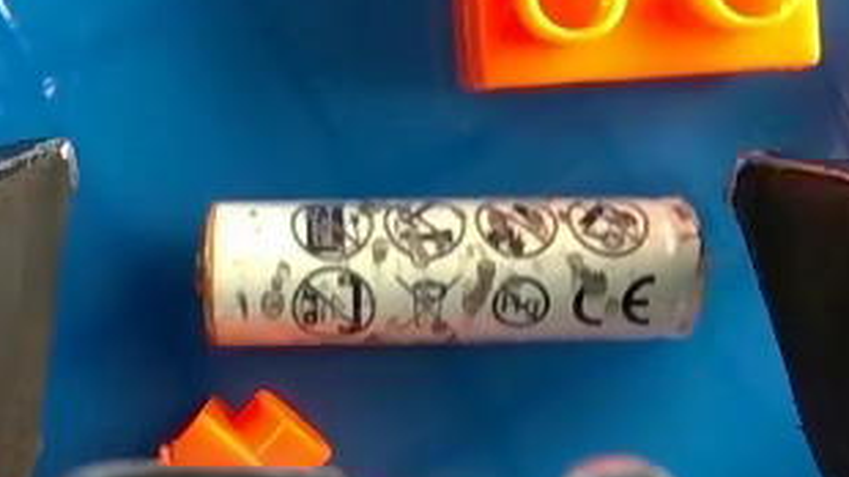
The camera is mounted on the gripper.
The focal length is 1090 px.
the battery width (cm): 1.3
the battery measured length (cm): 4.5
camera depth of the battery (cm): 9.8
